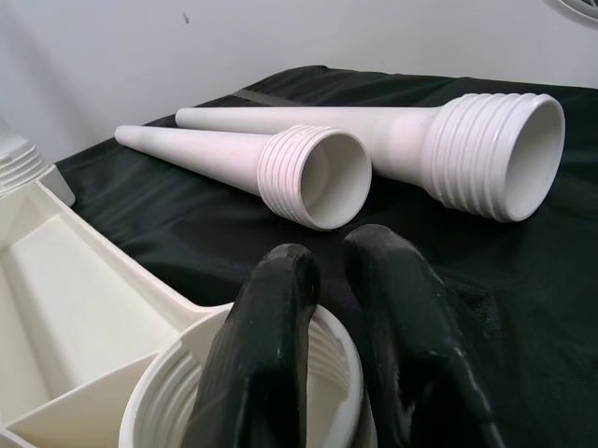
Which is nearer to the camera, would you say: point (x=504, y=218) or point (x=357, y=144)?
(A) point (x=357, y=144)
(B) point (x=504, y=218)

(B) point (x=504, y=218)

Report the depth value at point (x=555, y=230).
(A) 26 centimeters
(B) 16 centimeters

(B) 16 centimeters

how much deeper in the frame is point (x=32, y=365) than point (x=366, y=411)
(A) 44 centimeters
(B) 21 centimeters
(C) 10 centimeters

(C) 10 centimeters

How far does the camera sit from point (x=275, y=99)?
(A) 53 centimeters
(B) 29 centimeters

(A) 53 centimeters

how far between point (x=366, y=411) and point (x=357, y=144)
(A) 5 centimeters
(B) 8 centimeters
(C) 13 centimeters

(C) 13 centimeters

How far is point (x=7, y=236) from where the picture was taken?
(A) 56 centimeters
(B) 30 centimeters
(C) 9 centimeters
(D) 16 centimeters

(B) 30 centimeters

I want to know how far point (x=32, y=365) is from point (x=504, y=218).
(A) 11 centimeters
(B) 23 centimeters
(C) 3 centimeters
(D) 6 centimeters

(B) 23 centimeters

